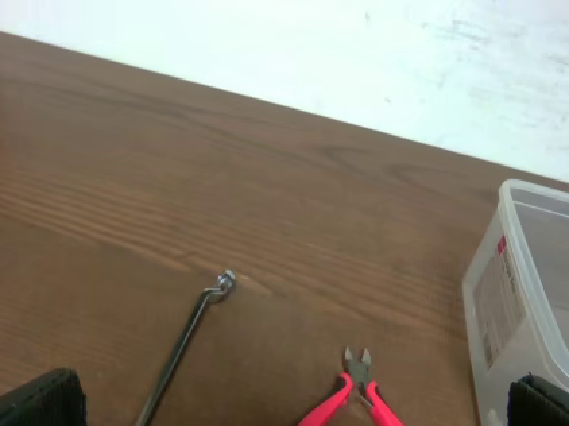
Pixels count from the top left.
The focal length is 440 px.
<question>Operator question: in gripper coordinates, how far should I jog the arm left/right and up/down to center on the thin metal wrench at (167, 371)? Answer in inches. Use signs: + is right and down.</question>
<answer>(-3.1, 4.5)</answer>
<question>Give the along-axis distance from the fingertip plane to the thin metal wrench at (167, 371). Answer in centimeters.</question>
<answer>13.3</answer>
